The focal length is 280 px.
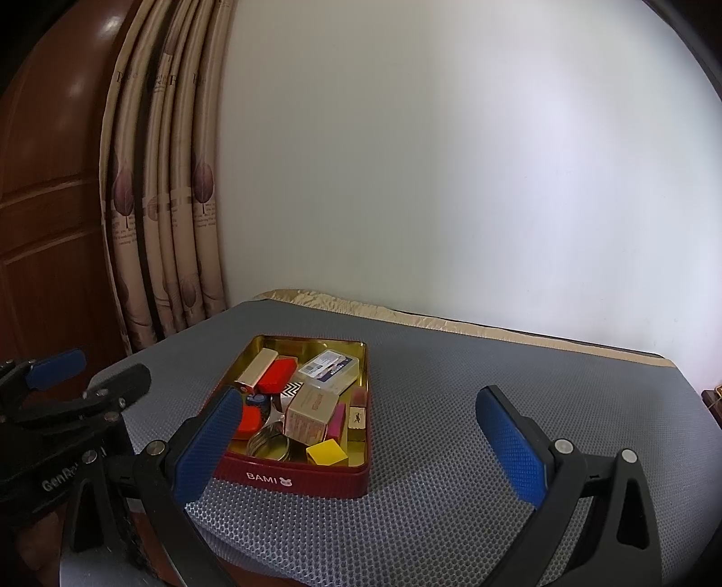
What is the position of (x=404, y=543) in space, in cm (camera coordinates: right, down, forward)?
(4.0, 21.0, 18.3)

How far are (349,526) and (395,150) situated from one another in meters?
0.694

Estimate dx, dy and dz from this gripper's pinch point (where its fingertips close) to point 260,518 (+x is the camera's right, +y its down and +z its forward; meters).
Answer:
(-0.096, 0.161, 0.068)

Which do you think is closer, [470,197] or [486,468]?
[486,468]

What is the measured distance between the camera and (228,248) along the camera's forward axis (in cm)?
87.4

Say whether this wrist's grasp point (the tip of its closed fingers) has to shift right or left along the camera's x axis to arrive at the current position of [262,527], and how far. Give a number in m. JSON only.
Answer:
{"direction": "left", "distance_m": 0.092}

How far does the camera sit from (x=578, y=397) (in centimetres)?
35.8

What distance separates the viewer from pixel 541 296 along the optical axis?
557 millimetres

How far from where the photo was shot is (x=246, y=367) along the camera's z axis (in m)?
0.388

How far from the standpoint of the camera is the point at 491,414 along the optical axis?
0.091 m

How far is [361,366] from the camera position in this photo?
0.412 meters

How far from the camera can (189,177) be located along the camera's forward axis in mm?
708

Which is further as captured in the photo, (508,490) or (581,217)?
(581,217)

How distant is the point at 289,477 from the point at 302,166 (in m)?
0.716

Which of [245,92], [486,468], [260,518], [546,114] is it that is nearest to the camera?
[260,518]

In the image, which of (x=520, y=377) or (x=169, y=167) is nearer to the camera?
(x=520, y=377)

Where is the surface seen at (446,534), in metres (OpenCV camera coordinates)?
(0.081, 0.209, 0.188)

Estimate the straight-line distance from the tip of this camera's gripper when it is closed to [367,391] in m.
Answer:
0.221

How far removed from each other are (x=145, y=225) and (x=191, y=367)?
0.531m

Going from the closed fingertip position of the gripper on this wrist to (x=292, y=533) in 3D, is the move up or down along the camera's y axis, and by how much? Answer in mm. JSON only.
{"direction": "down", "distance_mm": 167}

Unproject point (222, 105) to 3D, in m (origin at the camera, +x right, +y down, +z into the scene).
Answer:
(-0.482, -0.718, 0.682)

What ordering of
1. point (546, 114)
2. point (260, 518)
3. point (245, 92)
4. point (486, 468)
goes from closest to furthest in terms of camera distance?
point (260, 518) < point (486, 468) < point (546, 114) < point (245, 92)

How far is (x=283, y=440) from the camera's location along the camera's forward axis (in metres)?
0.295

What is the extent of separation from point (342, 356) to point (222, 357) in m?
0.222

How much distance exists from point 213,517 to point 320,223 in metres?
0.685

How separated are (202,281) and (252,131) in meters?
0.533

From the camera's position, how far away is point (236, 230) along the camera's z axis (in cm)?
83.2
